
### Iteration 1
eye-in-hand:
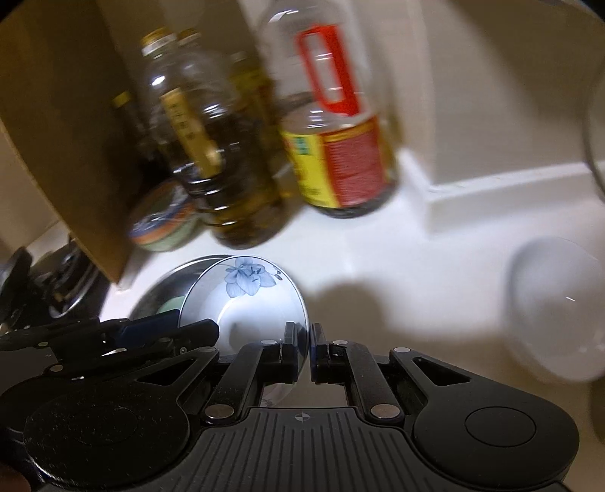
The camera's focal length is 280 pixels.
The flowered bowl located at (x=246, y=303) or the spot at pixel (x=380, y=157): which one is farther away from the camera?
the spot at pixel (x=380, y=157)

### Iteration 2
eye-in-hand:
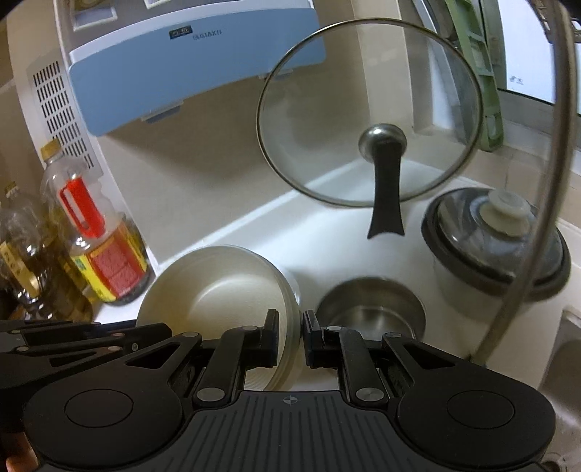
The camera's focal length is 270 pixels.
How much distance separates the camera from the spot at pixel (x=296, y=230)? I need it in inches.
roughly 18.3 inches
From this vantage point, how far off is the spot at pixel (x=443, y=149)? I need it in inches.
roughly 15.7 inches
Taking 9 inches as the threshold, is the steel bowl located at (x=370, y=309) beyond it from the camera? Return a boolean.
true
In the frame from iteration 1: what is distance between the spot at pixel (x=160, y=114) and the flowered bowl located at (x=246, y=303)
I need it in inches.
roughly 8.4 inches
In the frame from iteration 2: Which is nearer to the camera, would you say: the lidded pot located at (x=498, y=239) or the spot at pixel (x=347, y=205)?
the lidded pot located at (x=498, y=239)
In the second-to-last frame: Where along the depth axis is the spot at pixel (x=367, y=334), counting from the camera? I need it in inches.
roughly 9.5 inches
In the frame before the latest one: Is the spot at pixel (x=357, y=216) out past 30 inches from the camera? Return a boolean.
false
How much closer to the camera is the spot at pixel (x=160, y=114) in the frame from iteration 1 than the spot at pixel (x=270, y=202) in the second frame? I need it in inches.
8.0 inches
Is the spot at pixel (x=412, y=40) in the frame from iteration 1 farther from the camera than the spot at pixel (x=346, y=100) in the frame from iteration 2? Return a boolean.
false
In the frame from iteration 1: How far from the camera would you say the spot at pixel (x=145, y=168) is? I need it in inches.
roughly 18.8 inches
